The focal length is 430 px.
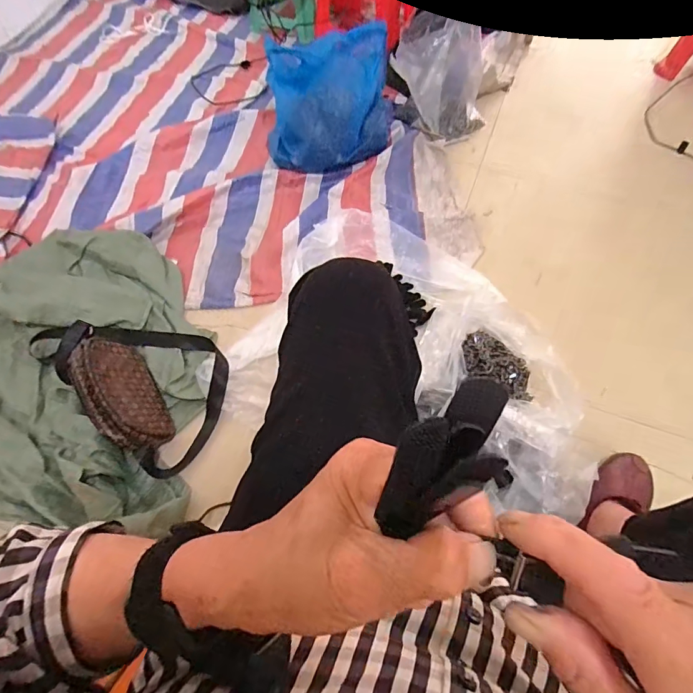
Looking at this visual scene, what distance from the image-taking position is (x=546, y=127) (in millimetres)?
1283

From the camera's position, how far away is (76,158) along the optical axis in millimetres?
1225

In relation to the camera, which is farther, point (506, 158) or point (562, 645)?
point (506, 158)

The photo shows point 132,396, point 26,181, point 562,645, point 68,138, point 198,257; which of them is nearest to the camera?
point 562,645

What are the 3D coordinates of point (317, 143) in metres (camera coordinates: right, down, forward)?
(-0.074, -0.515, 1.082)

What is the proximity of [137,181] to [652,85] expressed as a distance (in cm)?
160.3

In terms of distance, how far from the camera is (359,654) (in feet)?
0.823

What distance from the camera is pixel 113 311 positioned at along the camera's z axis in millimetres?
908

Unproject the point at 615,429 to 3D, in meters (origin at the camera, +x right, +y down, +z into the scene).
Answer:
(0.562, 0.173, 0.893)

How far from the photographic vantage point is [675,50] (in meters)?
1.396

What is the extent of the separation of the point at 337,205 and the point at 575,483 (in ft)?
2.631

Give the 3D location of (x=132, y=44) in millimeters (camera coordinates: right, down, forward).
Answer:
(-756, -1070, 1509)

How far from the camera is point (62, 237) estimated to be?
1016 mm

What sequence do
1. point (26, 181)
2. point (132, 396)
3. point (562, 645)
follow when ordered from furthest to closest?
point (26, 181), point (132, 396), point (562, 645)

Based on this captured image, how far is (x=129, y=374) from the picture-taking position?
31.99 inches

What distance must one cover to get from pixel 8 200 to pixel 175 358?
73.6 cm

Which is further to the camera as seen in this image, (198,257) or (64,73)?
(64,73)

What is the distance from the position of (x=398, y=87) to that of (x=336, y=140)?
0.451 metres

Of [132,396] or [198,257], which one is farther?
[198,257]

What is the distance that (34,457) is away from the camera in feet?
2.607

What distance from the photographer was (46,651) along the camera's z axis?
213 millimetres

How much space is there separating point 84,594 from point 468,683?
0.698 ft

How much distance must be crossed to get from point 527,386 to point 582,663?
80.5cm
